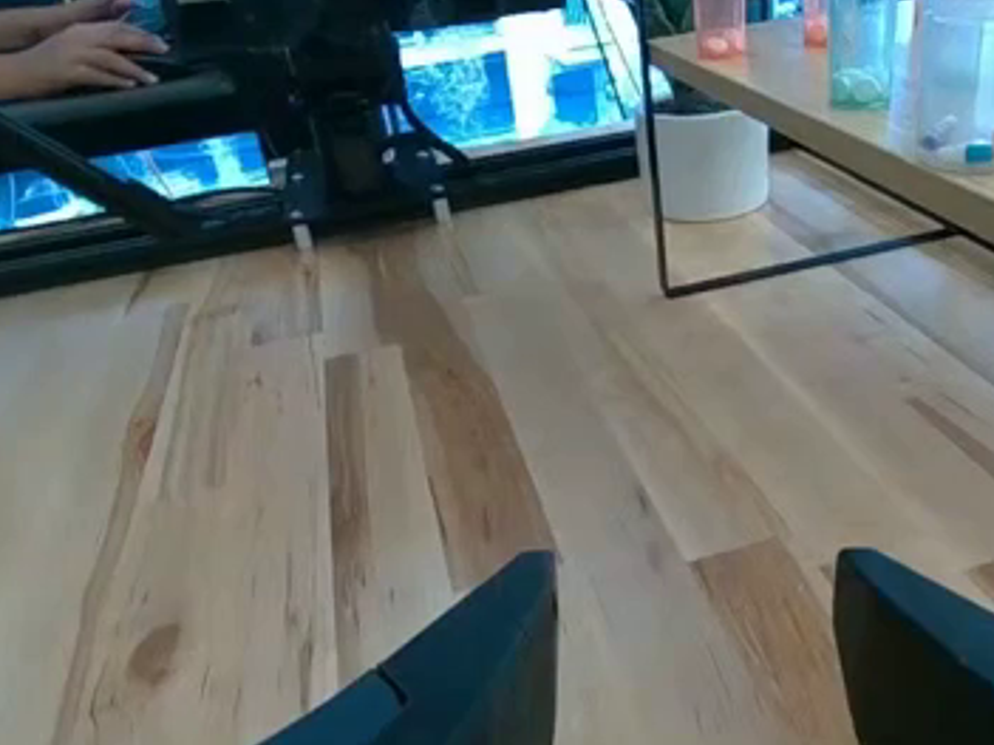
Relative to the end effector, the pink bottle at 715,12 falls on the right.
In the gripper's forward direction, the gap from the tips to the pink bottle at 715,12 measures 371 mm.
